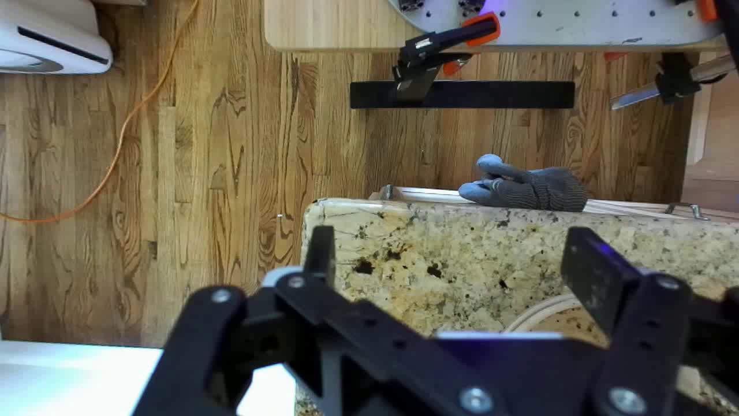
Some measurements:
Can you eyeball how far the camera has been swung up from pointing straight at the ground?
5 degrees
